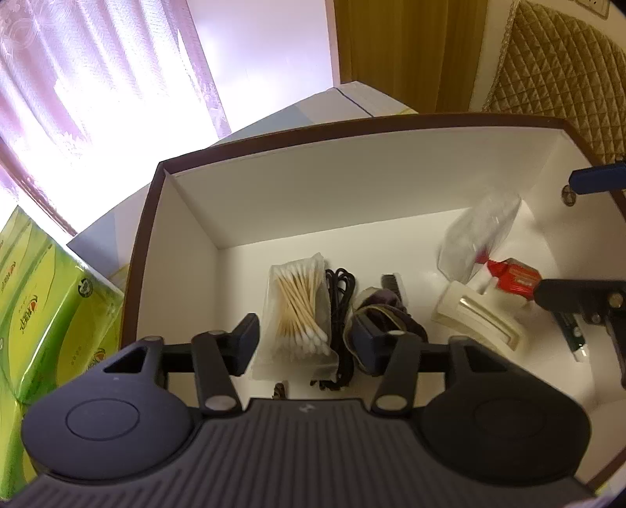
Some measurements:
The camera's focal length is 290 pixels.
Camera-to-spot at pixel (481,158) range?
[A] 10.1 centimeters [B] 20.0 centimeters [C] 5.0 centimeters [D] 2.5 centimeters
[B]
Would the spot at pixel (222,281) be farther from the viewpoint than the spot at pixel (451,134)?
[A] Yes [B] No
[A]
How much distance separates the camera from the spot at pixel (130,191)?
[A] 63.4 centimeters [B] 111.2 centimeters
[B]
please estimate depth for the spot at pixel (159,321)
[A] 8.9 centimeters [B] 5.4 centimeters [C] 24.4 centimeters [D] 14.8 centimeters
[D]
What is the distance between the spot at pixel (388,136) and the spot at pixel (130,191), measured point to point?
[A] 126.8 centimeters [B] 88.6 centimeters [C] 61.9 centimeters [D] 43.3 centimeters
[A]
What distance separates the spot at pixel (481,158) from the spot at pixel (395,29)?
[A] 34.9 centimeters [B] 75.8 centimeters
[A]
Compute the depth of the spot at pixel (395,29) in camera coordinates.
[A] 7.6 centimeters [B] 12.9 centimeters [C] 37.6 centimeters [D] 22.0 centimeters
[C]
Depth reading at the spot at pixel (388,136)?
[A] 27.1 centimeters [B] 41.1 centimeters [C] 17.9 centimeters [D] 11.8 centimeters
[C]
